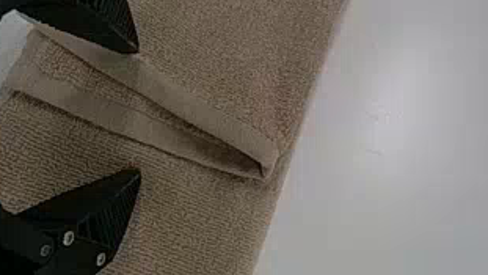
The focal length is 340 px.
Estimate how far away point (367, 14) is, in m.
0.297
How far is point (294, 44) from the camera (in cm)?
23.8
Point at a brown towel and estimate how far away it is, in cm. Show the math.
Location: (185, 110)
Opposite edges: (28, 39), (296, 135)
Size in pixels = sqrt((296 - 28)^2 + (135 - 39)^2) = 285 px
Real size: about 16.4 cm
Distance = focal length * real size / size in pixels = 340 * 16.4 / 285 = 19.6 cm
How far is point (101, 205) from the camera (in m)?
0.151
